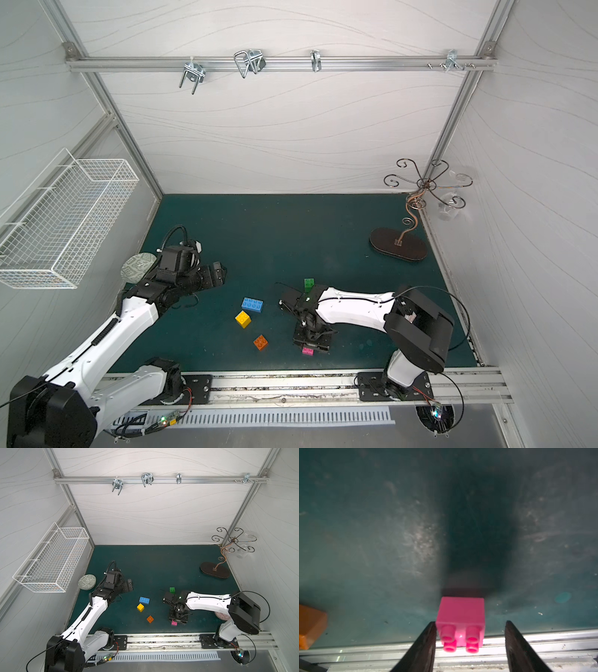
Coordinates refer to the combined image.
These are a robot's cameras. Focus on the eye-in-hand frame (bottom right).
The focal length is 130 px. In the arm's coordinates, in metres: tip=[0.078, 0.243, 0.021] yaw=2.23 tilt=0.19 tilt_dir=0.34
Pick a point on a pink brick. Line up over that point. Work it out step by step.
Pink brick: pixel (460, 614)
Spot straight below the gripper: (467, 629)
Error right in the picture ≈ -0.005 m
Error up in the picture ≈ 0.019 m
Picture right, in the arm's axes = (cos(yaw), sin(yaw)) = (cos(2.23), sin(2.23)) = (-0.612, 0.790)
Picture up, in the arm's axes = (-sin(yaw), cos(yaw)) = (-0.790, -0.612)
Move = error right × picture right + error up × picture up = -0.005 × (-0.612, 0.790) + 0.019 × (-0.790, -0.612) = (-0.012, -0.016) m
Target = tip + move = (0.078, 0.243) + (-0.012, -0.016) = (0.066, 0.227) m
Length of the move = √((-0.012)² + (-0.016)²) = 0.02000 m
Lined up before the move (within 0.02 m)? 0.02000 ≥ 0.02, so no
